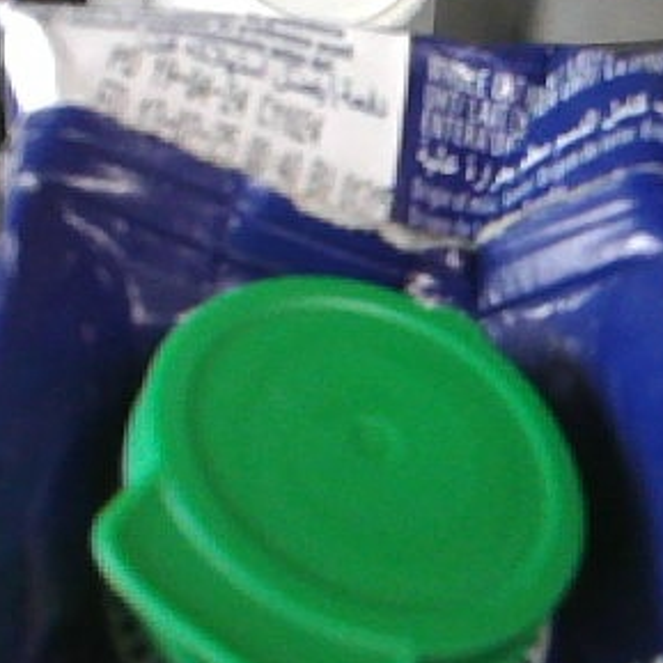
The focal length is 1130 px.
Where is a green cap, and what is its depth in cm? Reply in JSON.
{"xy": [342, 531], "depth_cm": 7.3}
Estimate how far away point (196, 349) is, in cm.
8.0
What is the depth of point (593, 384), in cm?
8.9
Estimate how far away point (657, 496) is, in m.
0.081
